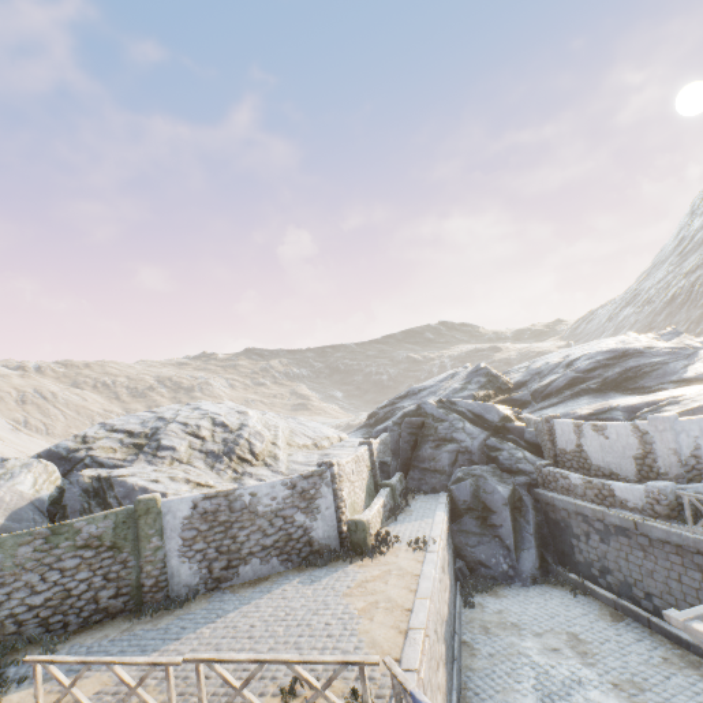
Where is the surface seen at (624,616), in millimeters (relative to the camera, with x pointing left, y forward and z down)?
(-9242, 14548, 9015)

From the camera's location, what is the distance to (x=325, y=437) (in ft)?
94.4

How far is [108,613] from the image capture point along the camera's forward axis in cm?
1256

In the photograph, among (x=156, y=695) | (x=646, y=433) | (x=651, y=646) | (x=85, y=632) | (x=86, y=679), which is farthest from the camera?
(x=646, y=433)

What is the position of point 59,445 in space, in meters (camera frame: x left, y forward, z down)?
(13.67, 20.49, 4.49)

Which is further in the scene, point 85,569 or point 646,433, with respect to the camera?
point 646,433

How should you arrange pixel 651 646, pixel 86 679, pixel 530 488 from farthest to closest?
pixel 530 488 → pixel 651 646 → pixel 86 679

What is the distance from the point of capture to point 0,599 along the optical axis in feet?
38.7

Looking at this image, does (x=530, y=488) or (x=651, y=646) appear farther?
(x=530, y=488)

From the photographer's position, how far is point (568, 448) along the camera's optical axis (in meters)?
19.1

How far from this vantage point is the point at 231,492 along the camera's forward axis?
14.2 m

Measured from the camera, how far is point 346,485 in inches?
660

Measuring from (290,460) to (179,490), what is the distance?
24.0 ft

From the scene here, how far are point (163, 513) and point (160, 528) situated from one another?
433mm

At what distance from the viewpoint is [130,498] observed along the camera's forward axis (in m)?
15.3

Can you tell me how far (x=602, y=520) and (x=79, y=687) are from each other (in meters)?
16.6

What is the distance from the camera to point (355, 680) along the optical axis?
26.6 ft

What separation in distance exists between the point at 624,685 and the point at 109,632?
13.8 metres

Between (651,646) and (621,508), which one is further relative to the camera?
(621,508)

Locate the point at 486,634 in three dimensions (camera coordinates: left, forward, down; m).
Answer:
(-4.62, 14.73, 9.72)

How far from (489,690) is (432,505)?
8.16 m

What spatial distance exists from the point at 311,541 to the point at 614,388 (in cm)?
2252

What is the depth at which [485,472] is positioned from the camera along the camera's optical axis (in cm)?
2063
